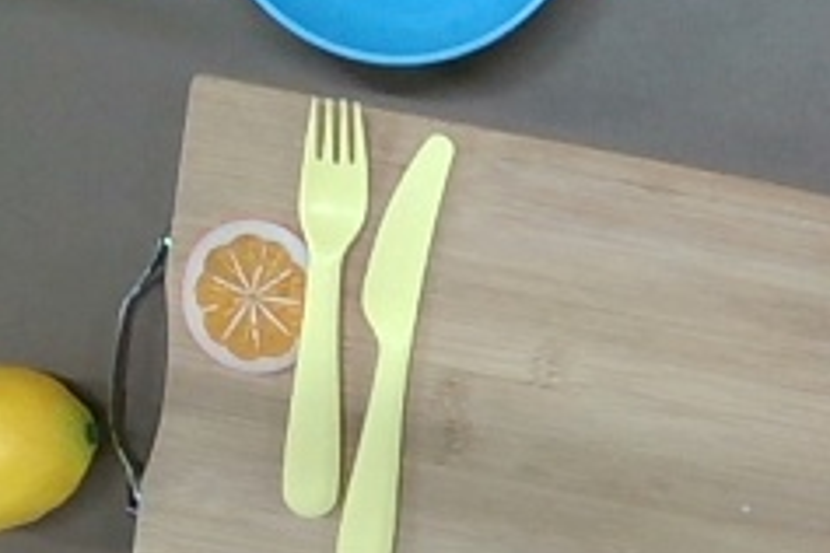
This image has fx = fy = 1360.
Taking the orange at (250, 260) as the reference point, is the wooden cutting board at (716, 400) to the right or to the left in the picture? Right
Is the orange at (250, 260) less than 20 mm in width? No
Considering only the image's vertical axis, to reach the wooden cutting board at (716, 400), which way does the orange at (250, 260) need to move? Down
